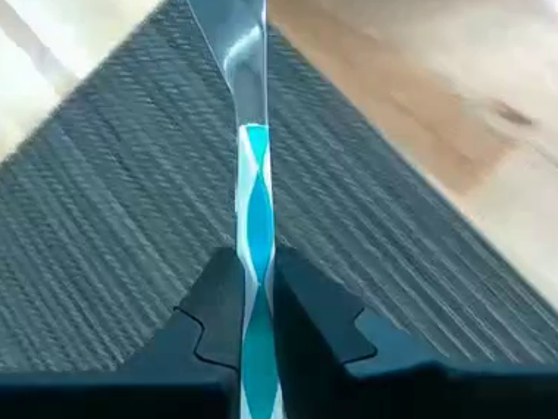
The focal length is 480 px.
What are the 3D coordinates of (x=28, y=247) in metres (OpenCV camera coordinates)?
(-0.145, 0.022, 0.263)

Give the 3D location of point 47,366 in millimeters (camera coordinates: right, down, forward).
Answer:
(-129, 88, 256)

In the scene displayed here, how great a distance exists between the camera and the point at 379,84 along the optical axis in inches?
9.48

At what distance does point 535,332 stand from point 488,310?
0.020m

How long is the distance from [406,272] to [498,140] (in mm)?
74

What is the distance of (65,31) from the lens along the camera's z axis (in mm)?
269

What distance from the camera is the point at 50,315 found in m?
0.258

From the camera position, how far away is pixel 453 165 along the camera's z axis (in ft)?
0.766

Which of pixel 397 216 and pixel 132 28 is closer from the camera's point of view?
pixel 397 216

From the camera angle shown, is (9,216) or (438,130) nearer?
(438,130)

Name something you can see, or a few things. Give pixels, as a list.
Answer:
- knife (245,150)

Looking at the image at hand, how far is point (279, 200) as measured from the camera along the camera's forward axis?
9.59 inches

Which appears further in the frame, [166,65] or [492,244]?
[166,65]

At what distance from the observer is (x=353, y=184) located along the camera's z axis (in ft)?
0.784

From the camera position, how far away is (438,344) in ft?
0.751

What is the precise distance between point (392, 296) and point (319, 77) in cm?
11.3

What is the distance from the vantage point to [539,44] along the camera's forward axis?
0.232m

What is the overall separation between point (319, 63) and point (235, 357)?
206 millimetres
